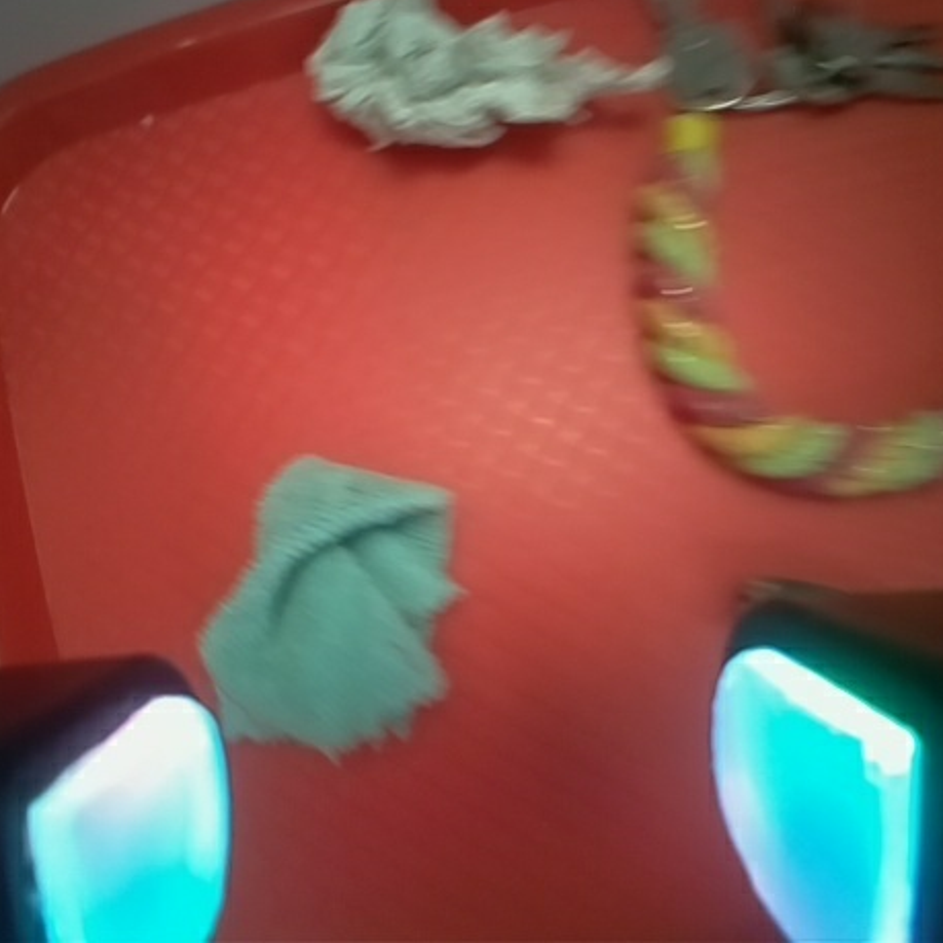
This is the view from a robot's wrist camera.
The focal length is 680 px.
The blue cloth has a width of 2.0 inches.
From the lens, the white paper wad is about 6.4 inches away.
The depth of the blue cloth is 6.0 inches.
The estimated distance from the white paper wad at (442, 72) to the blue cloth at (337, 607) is 5.1 inches.
